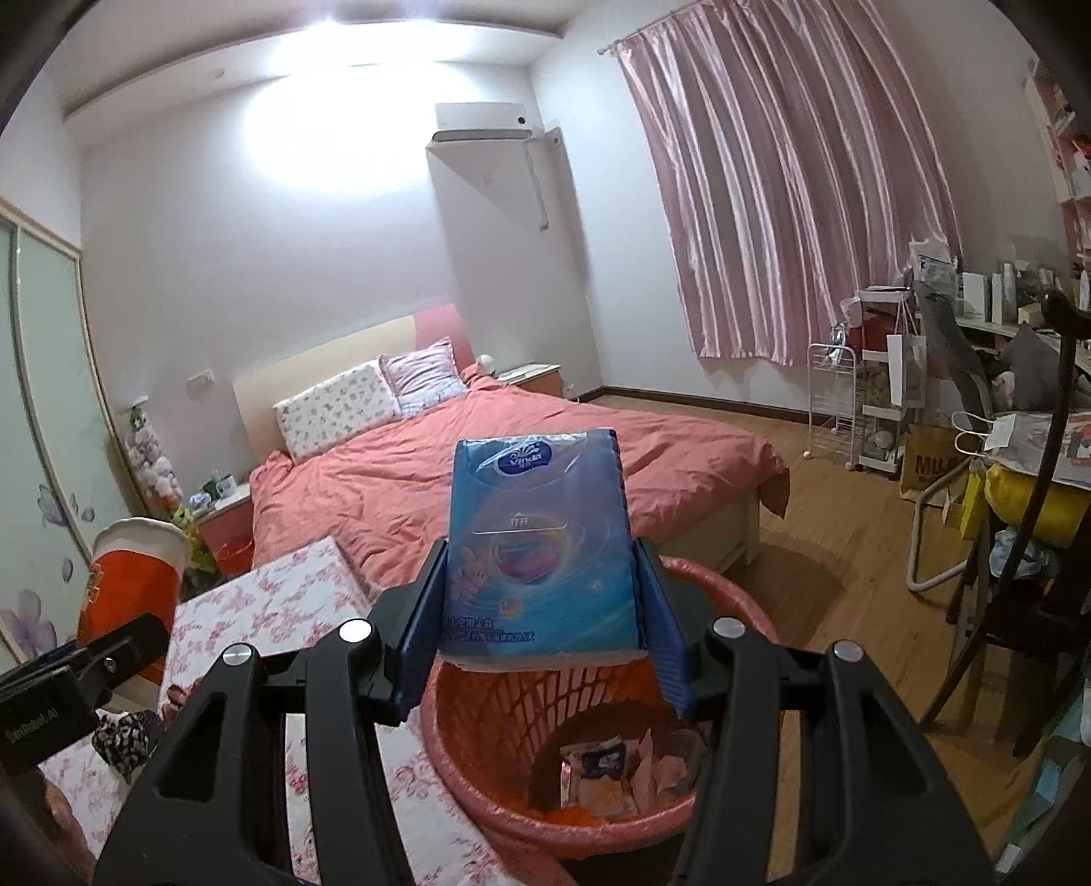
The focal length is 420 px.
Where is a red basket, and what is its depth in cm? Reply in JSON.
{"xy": [486, 727], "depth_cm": 31.9}
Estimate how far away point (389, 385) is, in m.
2.254
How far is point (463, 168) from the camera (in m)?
2.457
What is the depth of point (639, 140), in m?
2.203
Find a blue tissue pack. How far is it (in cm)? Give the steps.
Location: (539, 552)
Opposite edges: (448, 559), (631, 544)
Size in pixels = √((631 − 448)² + (559 − 544)²) = 184 px
Physical size ≈ 4.7 cm
Distance from the camera = focal length × physical size ÷ size in pixels = 420 × 4.7 ÷ 184 = 10.7 cm
